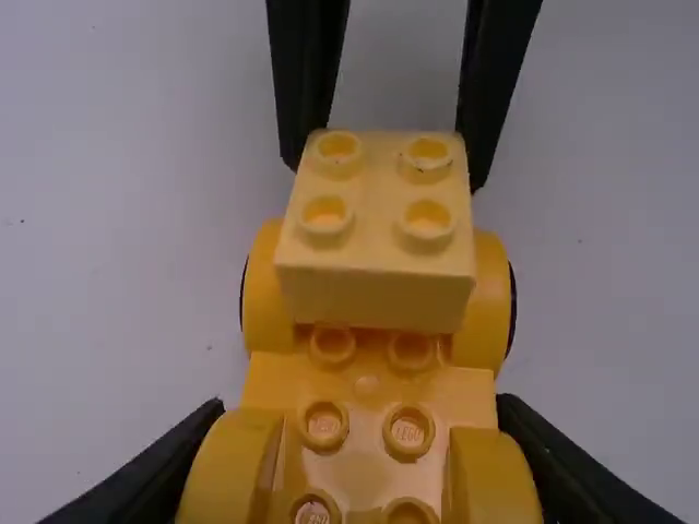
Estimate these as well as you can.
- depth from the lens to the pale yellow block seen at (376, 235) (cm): 7.2
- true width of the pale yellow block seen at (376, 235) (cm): 3.3
